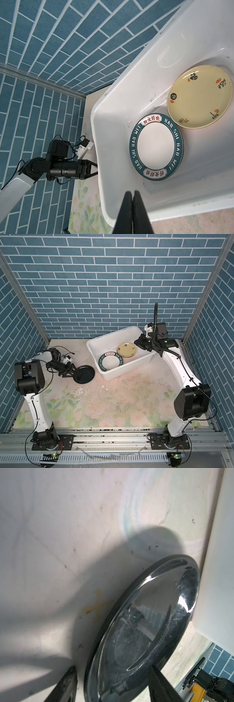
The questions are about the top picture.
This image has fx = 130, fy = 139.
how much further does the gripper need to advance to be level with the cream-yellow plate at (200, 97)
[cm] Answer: Around 25.1 cm to go.
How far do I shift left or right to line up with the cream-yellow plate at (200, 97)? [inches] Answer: 6.9 in to the right, roughly.
